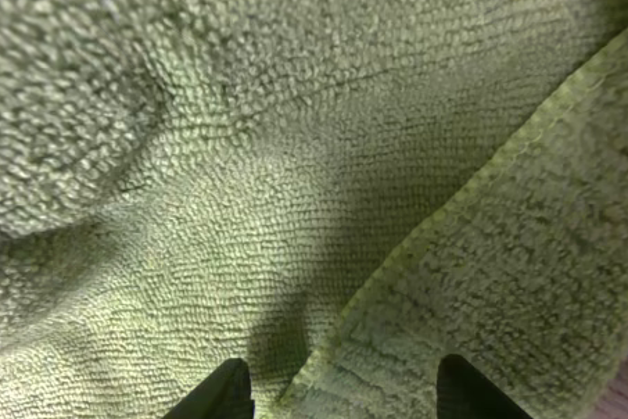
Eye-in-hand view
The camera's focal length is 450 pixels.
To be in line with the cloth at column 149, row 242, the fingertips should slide 0.035 meters left.
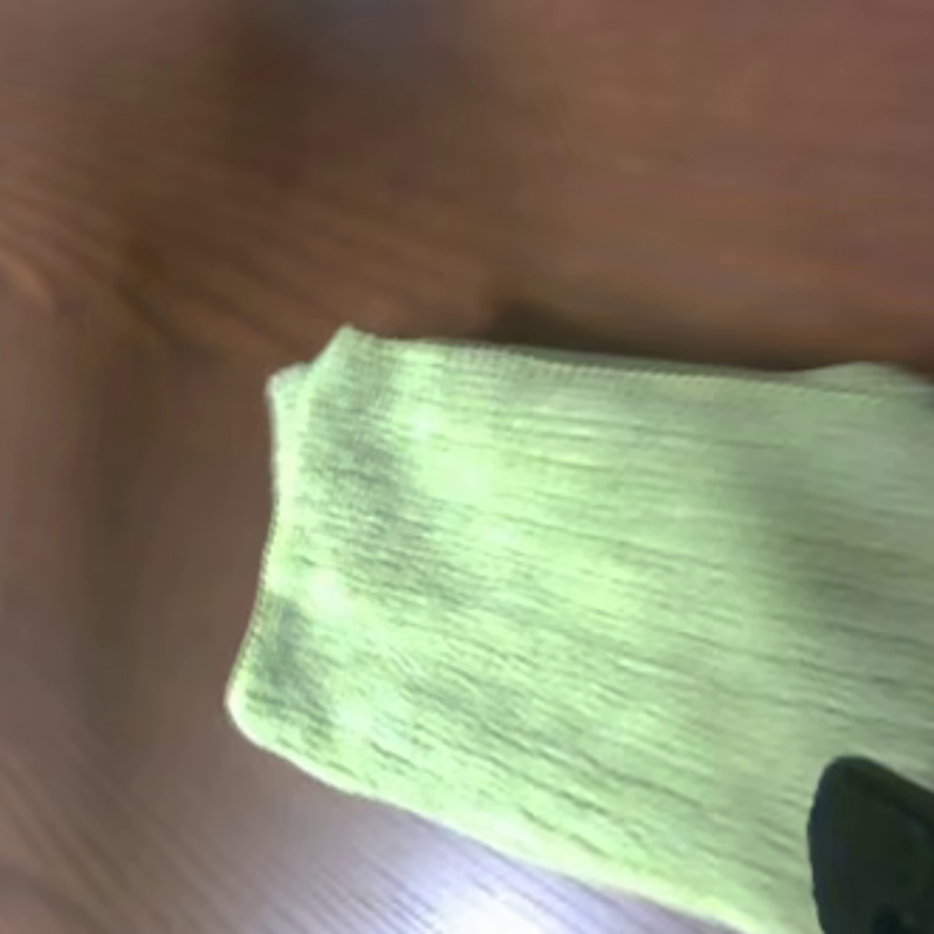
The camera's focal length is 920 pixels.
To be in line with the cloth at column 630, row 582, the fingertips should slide 0.055 meters right.
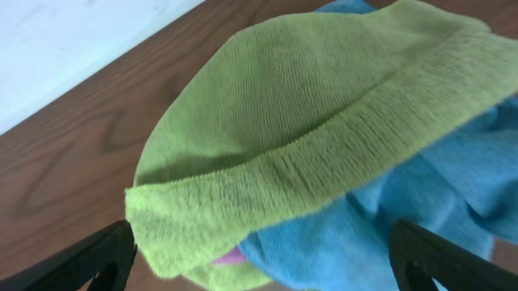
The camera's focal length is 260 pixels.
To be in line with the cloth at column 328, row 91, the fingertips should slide 0.043 meters right.
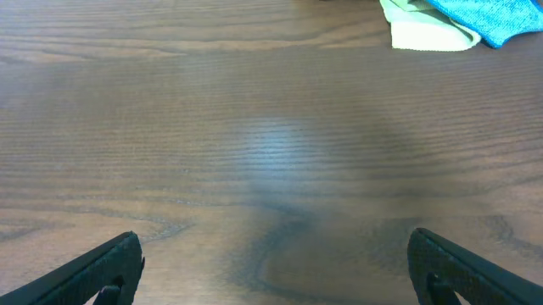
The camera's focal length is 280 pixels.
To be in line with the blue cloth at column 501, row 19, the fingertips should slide 0.212 meters right.
